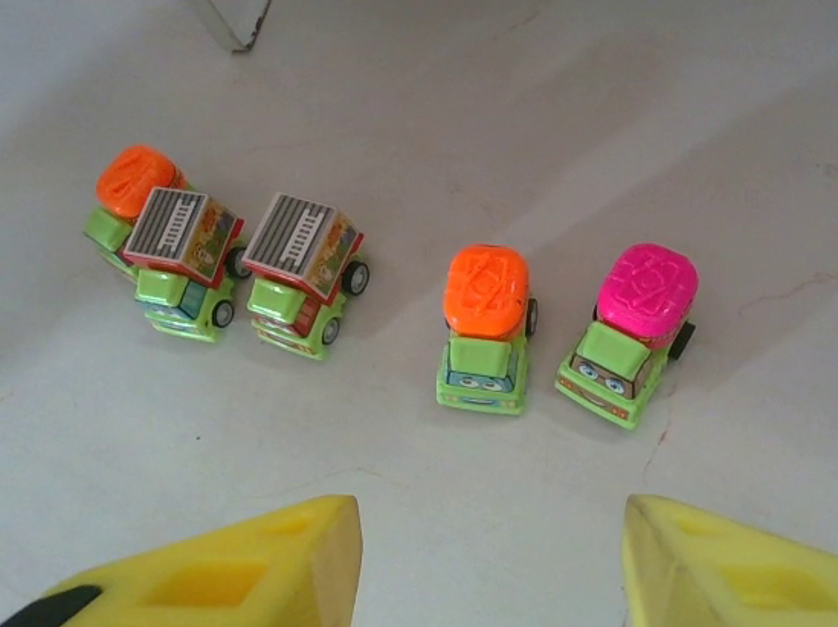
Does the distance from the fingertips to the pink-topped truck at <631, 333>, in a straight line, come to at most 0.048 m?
No.
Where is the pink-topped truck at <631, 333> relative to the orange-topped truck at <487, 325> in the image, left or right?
right
